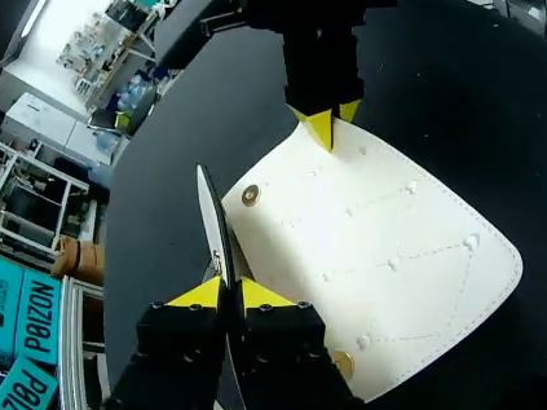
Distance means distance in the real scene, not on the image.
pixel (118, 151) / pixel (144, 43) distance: 1.85 m.
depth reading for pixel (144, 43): 3.47 m.
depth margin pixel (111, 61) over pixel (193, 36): 2.84 m.
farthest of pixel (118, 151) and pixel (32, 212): Pixel (118, 151).
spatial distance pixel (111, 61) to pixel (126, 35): 0.60 m.
